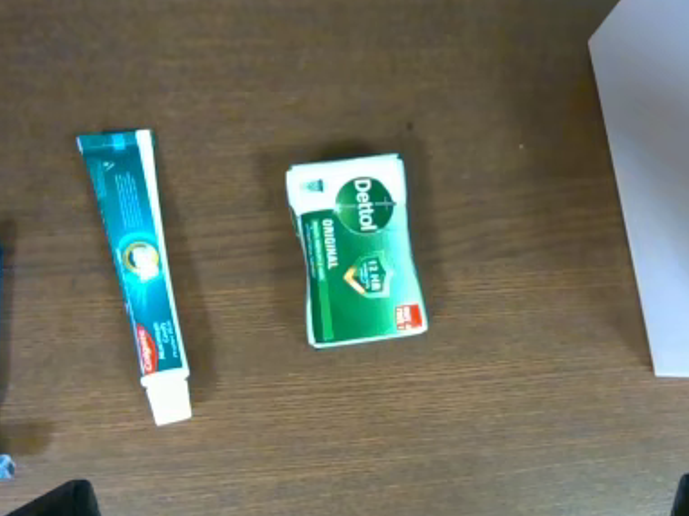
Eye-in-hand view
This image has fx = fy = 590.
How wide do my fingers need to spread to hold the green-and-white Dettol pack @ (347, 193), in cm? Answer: 5
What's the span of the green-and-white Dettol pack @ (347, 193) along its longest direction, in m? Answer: 0.09
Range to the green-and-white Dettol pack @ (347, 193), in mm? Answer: 272
